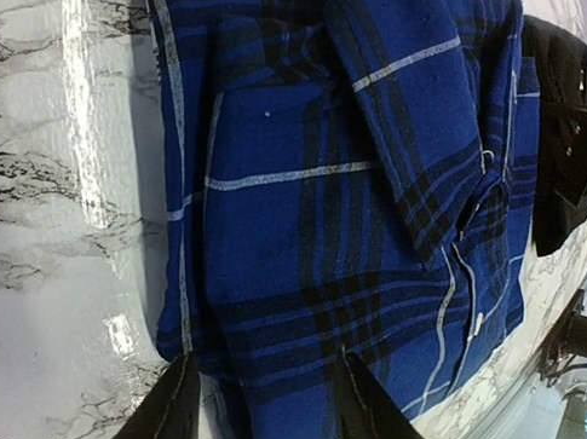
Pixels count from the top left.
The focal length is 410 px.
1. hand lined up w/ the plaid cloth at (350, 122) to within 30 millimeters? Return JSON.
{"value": false}
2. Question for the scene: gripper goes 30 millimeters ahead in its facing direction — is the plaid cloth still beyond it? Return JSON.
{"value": true}
